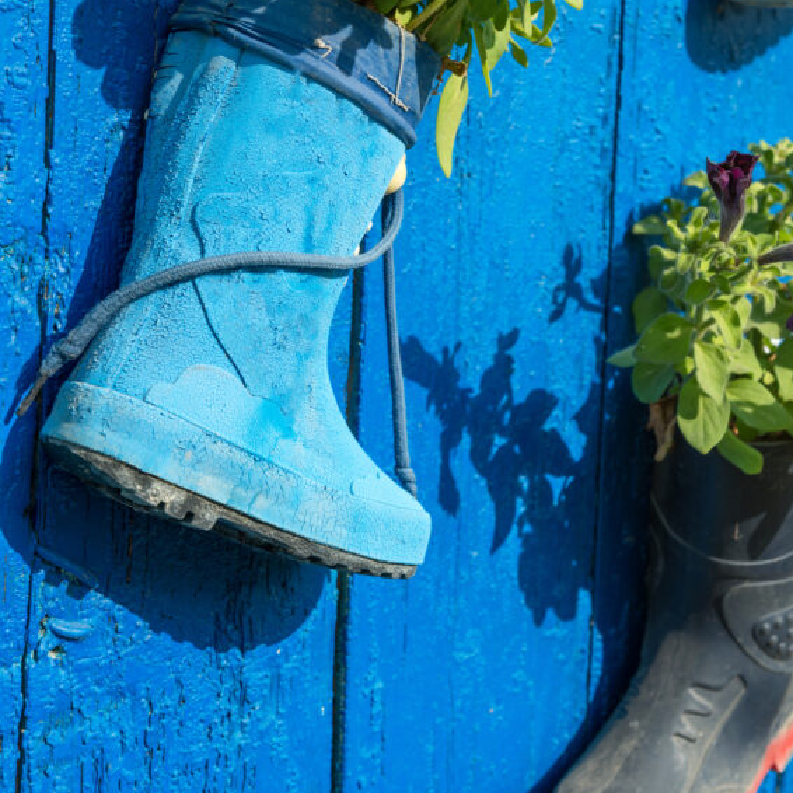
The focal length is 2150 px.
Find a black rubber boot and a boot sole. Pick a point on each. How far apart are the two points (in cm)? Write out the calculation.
Black rubber boot: pixel (699, 677), depth ~ 101.9 cm
Boot sole: pixel (208, 512), depth ~ 82.9 cm
Offset in the image plane ~ 23.2 cm
Depth offset = 101.9 - 82.9 = 19.0 cm
Total distance = sqrt(offset in the image plane**2 + depth offset**2) = sqrt(23.2**2 + 19.0**2) = 30.0 cm
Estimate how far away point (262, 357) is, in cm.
84.7
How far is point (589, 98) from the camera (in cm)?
103.8
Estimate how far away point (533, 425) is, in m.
1.029
